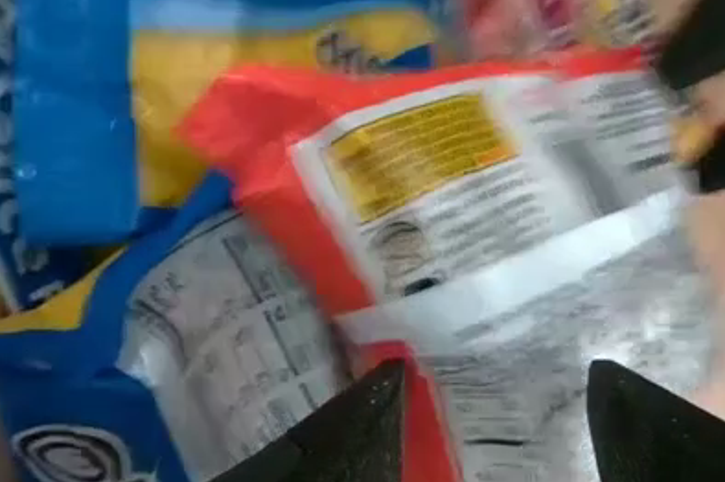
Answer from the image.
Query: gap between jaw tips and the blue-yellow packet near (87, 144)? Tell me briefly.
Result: The fingertips are 3.2 inches from the blue-yellow packet near (87, 144).
